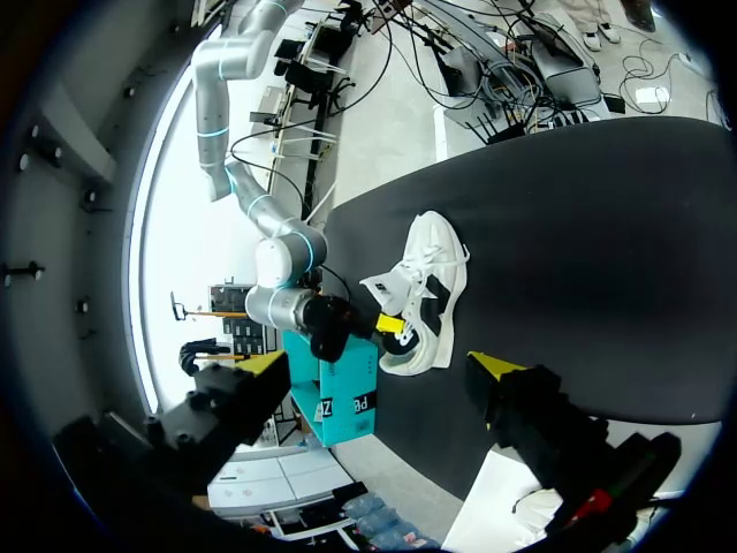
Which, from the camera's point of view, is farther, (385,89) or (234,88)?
(234,88)

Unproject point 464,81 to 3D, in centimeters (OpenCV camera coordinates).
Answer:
(42.7, -89.6, 82.5)

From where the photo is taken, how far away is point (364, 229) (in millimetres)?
676

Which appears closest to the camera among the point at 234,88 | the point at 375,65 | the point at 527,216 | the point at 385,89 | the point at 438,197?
the point at 527,216

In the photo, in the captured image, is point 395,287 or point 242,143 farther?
point 242,143

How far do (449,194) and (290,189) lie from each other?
3.33 metres

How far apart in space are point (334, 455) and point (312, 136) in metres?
4.62

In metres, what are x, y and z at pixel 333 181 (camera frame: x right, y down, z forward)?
(-0.504, -1.107, 2.833)

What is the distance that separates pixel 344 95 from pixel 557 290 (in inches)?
143.49

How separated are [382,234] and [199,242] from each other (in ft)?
9.88

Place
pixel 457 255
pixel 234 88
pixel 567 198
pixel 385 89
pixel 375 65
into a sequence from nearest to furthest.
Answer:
pixel 567 198, pixel 457 255, pixel 385 89, pixel 375 65, pixel 234 88

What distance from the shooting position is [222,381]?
0.06 meters

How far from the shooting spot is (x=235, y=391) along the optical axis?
0.199 feet

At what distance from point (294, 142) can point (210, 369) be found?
154.46 inches

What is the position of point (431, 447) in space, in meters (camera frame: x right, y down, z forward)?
(0.124, 0.384, 0.415)

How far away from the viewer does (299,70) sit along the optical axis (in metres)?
2.22

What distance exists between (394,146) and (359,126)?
84.2cm

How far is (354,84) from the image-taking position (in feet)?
8.38

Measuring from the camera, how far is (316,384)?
0.87 meters

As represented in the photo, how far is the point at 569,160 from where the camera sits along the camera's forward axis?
22.8cm

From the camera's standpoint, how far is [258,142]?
2855mm

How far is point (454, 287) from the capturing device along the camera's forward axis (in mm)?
381
